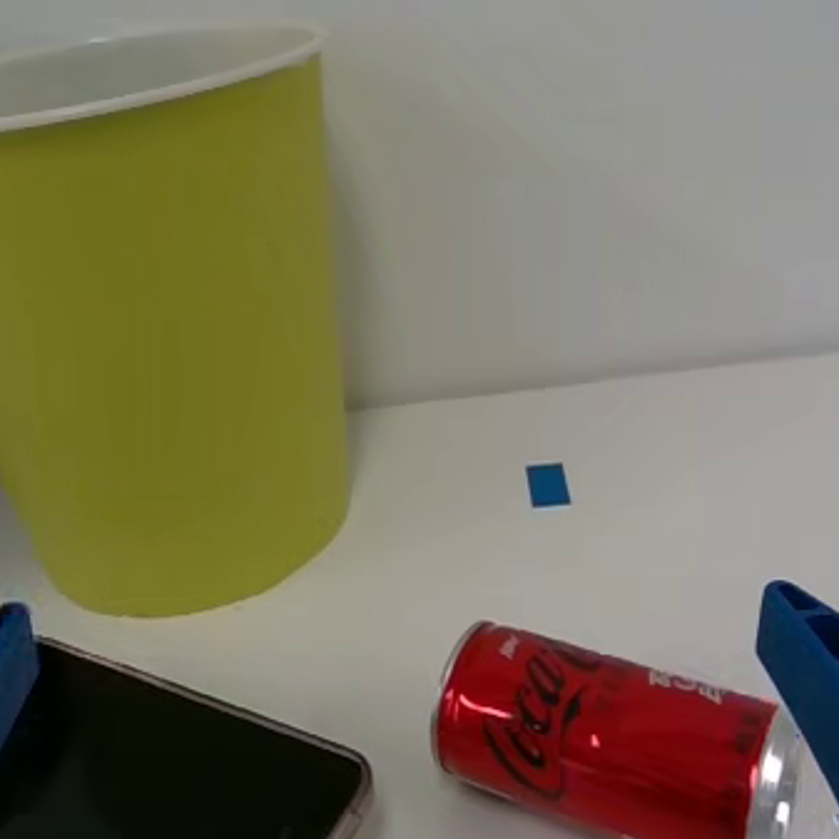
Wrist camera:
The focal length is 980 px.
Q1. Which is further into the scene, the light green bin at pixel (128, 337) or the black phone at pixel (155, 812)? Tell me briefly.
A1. I'd go with the light green bin.

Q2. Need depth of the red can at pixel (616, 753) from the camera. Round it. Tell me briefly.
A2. Roughly 29 cm.

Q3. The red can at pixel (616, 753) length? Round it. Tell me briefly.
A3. 11 cm end to end.

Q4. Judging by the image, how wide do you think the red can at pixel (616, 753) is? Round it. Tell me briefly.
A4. It's about 5 cm across.

